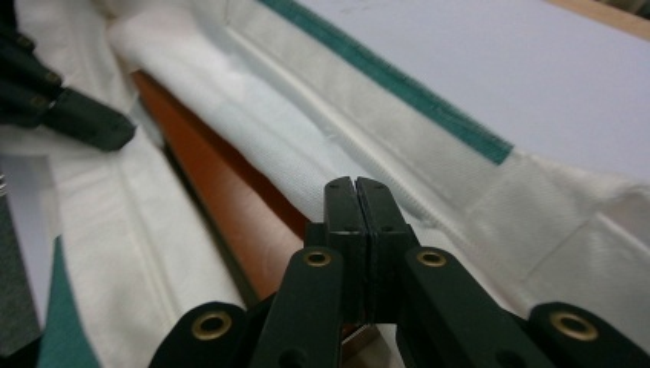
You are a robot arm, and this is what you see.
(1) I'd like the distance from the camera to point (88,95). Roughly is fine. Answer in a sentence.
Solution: Point (88,95) sits about 188 millimeters away.
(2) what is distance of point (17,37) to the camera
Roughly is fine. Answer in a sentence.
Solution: Its depth is about 179 millimeters.
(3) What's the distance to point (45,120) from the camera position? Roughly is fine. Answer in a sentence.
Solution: I'd say 182 millimeters.
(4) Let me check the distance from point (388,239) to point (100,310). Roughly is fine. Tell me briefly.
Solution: Looks like 105 millimeters.
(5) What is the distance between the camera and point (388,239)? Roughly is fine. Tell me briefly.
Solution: Approximately 78 millimeters.
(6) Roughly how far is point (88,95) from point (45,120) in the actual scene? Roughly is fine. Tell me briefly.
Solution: About 25 millimeters apart.
